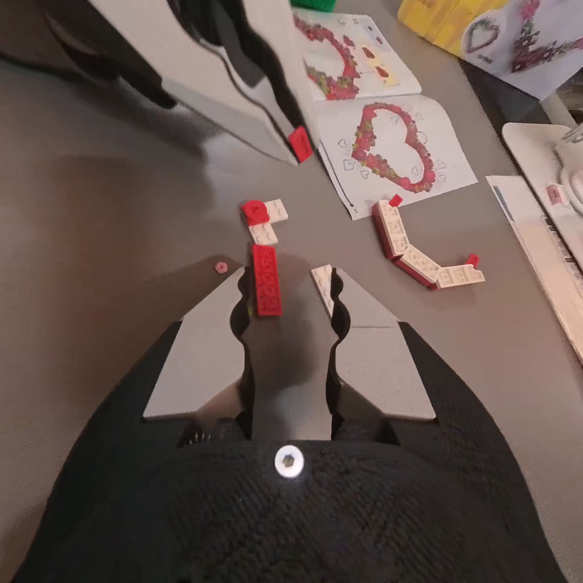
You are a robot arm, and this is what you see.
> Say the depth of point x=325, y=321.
16.8 centimeters
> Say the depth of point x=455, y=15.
29.6 centimeters
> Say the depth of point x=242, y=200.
18.0 centimeters
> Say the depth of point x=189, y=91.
10.1 centimeters
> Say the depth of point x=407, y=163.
23.7 centimeters
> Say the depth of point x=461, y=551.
3.9 centimeters
